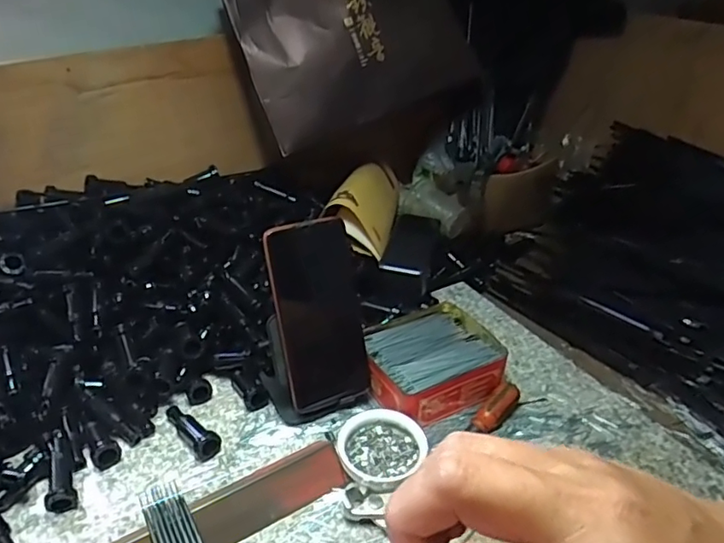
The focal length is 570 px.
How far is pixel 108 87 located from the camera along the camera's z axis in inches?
24.99

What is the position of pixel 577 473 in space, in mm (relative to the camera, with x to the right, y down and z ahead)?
(66, 62, 179)

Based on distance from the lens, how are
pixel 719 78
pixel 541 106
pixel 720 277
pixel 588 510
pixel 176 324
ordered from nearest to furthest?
pixel 588 510, pixel 176 324, pixel 720 277, pixel 719 78, pixel 541 106

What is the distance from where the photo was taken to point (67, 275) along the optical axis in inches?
22.44

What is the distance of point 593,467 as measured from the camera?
0.183m

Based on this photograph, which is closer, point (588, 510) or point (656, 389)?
point (588, 510)

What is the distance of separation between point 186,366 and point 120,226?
0.174 metres

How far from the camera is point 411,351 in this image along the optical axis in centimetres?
56.4

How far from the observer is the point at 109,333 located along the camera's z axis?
537 millimetres

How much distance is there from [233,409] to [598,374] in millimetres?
399

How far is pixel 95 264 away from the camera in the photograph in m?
0.580

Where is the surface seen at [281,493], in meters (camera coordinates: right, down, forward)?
(-0.067, 0.182, 0.461)

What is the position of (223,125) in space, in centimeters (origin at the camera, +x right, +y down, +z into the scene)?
(-18.0, -19.0, 72.4)

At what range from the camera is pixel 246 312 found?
0.606 m

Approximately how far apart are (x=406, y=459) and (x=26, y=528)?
0.308 metres

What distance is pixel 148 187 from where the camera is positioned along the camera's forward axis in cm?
67.2

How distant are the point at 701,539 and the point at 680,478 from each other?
371mm

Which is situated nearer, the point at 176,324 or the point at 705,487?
the point at 705,487

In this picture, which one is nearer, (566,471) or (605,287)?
(566,471)

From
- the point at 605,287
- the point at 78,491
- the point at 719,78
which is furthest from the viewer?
the point at 719,78

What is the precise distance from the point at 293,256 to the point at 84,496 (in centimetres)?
52.3

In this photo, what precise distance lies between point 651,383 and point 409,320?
260 mm

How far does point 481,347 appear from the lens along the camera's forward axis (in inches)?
22.72
